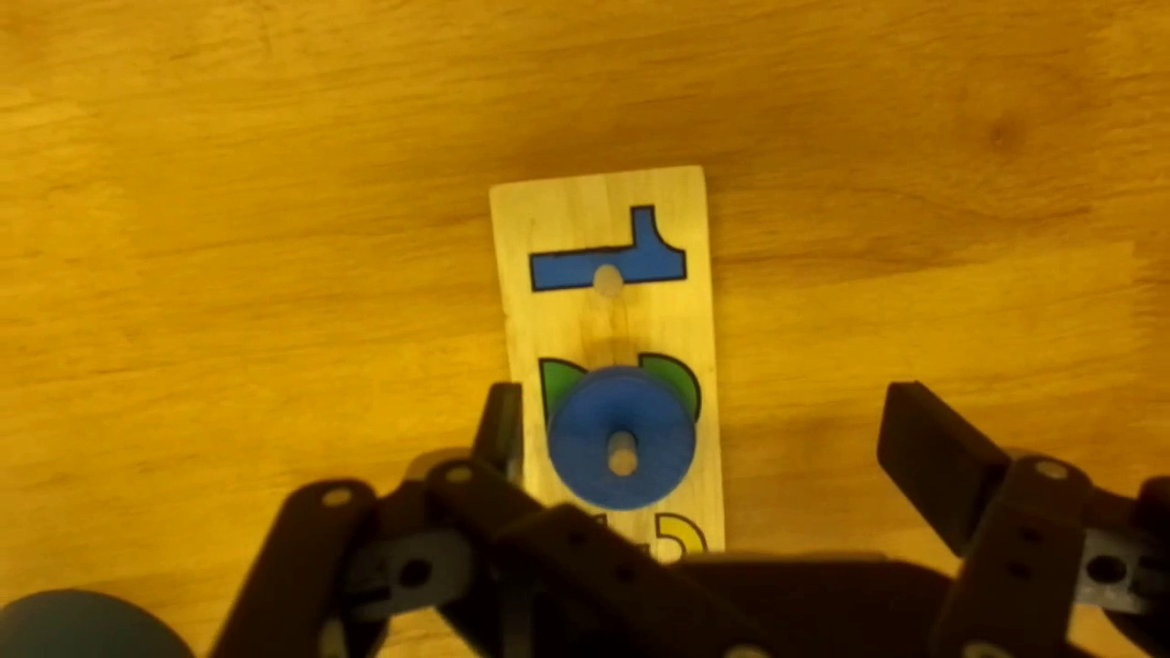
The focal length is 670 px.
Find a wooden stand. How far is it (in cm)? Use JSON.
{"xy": [548, 219], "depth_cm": 17.3}
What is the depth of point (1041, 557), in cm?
8.8
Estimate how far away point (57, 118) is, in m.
0.174
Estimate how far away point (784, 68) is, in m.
0.169
